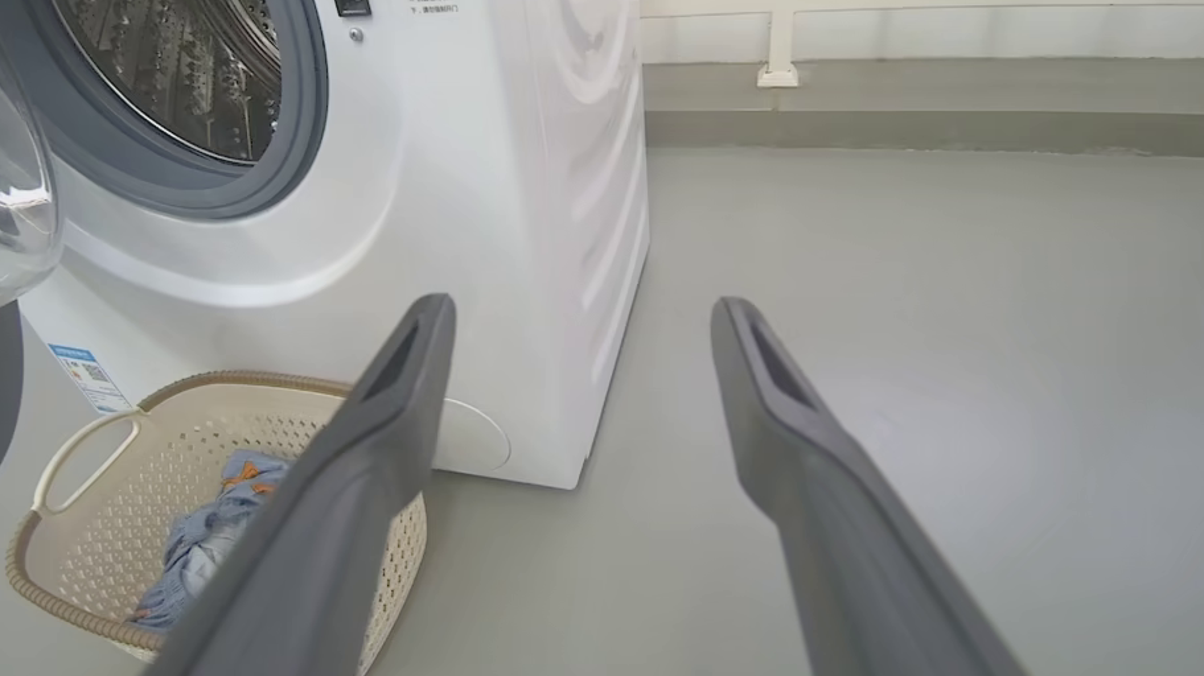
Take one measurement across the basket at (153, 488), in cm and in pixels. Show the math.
Actual size: about 23.7 cm
Opposite edges: (58, 617), (240, 372)
Size in the image = sqrt((240 - 58)^2 + (617 - 372)^2) = 305 px
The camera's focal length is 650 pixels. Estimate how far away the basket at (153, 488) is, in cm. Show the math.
Depth = focal length * actual size / size in the image = 650 * 23.7 / 305 = 50.5 cm
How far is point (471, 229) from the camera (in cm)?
45.1
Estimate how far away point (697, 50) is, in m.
1.336
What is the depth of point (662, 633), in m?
0.511
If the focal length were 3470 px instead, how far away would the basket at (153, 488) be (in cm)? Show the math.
Depth = focal length * actual size / size in the image = 3470 * 23.7 / 305 = 269.6 cm
